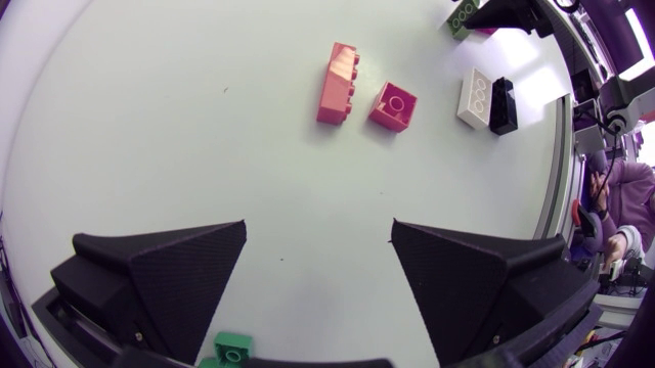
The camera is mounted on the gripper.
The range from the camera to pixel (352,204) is 0.187m.
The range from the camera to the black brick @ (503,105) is 0.189m.
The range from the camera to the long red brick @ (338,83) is 0.168m.
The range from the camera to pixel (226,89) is 0.192m.
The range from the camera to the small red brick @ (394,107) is 0.188m.
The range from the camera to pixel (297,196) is 0.184m.
